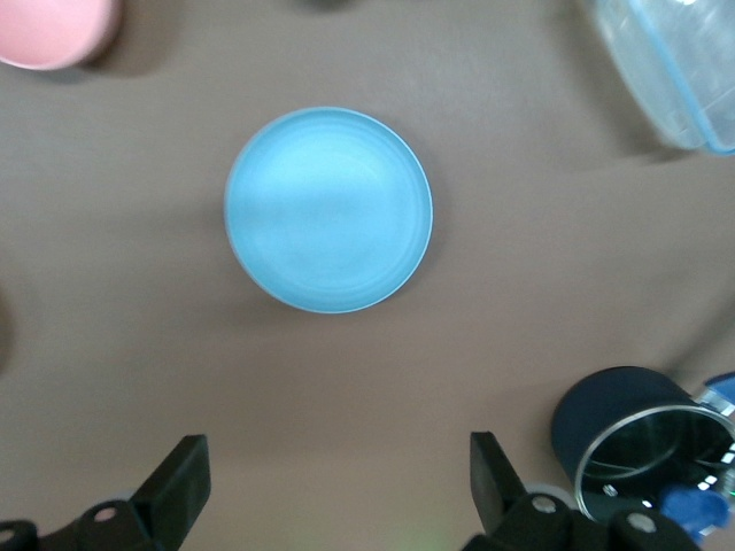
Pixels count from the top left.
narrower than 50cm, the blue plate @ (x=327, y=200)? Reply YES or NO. YES
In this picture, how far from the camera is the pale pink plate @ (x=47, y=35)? approx. 39.7cm
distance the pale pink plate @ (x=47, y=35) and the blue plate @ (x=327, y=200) approx. 28.9cm
